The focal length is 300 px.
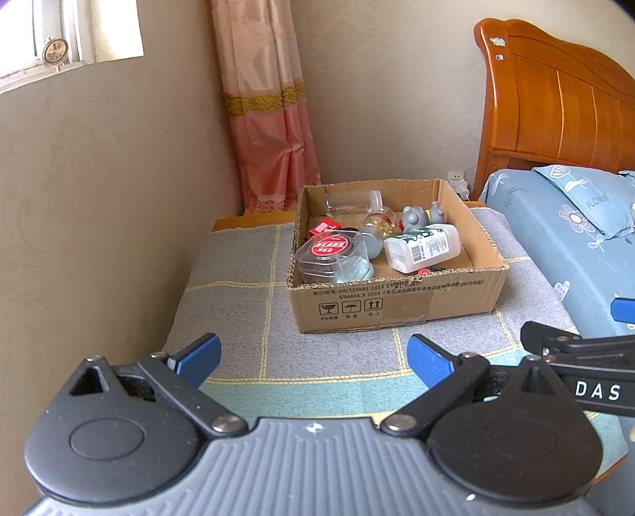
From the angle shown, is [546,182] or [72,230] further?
[546,182]

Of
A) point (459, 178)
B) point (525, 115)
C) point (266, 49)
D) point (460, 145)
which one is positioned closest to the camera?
point (266, 49)

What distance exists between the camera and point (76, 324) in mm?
238

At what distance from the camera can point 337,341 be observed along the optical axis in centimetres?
32.3

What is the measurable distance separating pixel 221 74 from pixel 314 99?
41.2 centimetres

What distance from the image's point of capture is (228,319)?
1.173 ft

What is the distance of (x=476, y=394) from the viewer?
0.267 ft

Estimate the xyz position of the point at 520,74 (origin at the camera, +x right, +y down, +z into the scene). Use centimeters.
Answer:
(74.7, -70.0, 70.1)

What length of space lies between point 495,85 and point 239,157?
35.69 inches

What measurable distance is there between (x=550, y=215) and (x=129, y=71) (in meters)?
1.059

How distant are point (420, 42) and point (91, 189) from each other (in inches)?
43.25

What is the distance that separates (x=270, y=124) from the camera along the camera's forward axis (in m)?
0.716

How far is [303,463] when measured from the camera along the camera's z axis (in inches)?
1.90

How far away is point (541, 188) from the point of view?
783 mm

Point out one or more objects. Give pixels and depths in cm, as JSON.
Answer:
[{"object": "red label", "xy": [329, 245], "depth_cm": 33.0}, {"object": "pink curtain", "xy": [270, 119], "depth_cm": 70.3}, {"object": "cardboard box", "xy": [397, 302], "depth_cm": 30.2}, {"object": "white plastic bottle", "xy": [425, 248], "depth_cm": 33.0}, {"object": "cloth-covered bedside table", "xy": [246, 318], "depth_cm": 35.9}]

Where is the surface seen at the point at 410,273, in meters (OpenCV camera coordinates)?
(0.119, 0.008, 0.359)

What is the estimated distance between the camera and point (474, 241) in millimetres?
359

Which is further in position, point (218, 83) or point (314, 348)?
point (218, 83)
